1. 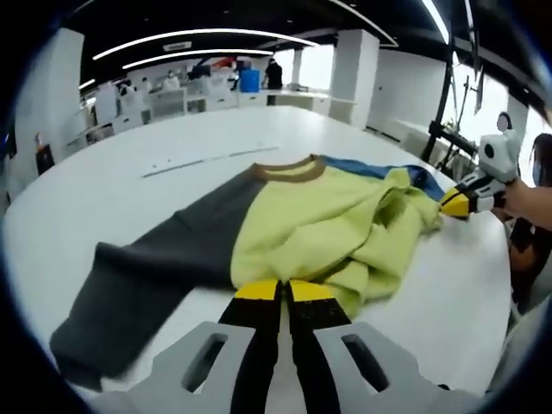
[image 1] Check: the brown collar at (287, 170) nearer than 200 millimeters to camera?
No
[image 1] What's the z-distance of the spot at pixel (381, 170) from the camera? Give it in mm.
Close to 336 millimeters.
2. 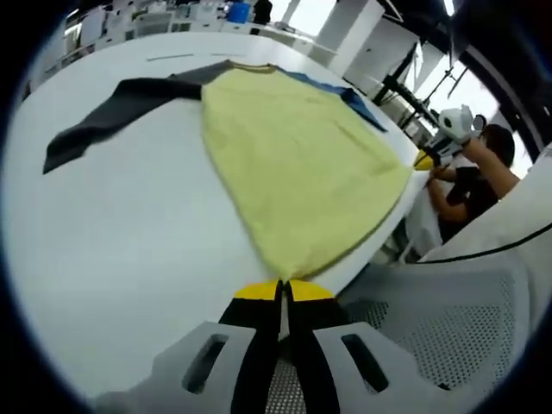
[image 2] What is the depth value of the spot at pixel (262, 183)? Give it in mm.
173 millimeters.
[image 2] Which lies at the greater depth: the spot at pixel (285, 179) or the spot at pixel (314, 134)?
Farther: the spot at pixel (314, 134)
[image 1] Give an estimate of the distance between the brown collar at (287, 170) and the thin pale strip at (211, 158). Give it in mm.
~146 millimeters
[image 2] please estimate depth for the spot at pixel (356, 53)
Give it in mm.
Close to 3077 millimeters.
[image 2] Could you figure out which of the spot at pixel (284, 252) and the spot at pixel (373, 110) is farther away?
It's the spot at pixel (373, 110).
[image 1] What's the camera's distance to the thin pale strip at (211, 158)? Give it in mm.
319 millimeters from the camera.
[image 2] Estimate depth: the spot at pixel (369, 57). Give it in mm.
About 3235 millimeters from the camera.
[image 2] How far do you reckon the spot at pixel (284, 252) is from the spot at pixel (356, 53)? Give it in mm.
roughly 5025 millimeters
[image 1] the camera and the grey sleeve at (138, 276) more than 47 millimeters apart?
Yes
